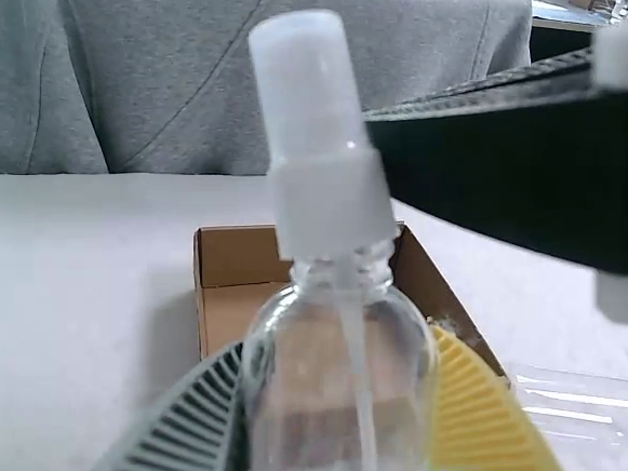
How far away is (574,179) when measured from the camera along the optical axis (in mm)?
62

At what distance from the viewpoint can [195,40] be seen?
0.42 metres

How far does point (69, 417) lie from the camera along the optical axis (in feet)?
0.86

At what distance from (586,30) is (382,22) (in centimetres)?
202.1

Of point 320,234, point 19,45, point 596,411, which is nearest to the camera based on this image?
point 320,234

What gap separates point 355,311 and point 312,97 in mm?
55

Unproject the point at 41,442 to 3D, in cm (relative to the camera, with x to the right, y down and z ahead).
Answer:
(-13.8, 10.5, 25.2)

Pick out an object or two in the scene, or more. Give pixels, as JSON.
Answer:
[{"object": "clear spray-topped bottle", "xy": [338, 334]}]

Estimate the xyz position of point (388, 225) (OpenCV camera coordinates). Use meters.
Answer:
(0.019, -0.003, 0.124)

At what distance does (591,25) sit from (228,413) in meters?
2.39

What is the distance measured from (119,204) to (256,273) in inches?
6.07

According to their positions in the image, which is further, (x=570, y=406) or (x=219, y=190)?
(x=219, y=190)

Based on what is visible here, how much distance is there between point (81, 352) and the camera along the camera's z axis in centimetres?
29.8

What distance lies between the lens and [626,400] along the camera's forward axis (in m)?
0.29

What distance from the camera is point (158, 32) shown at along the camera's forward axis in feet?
1.36

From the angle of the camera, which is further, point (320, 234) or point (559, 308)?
point (559, 308)

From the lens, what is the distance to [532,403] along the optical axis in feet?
0.94

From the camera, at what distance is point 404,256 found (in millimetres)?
371
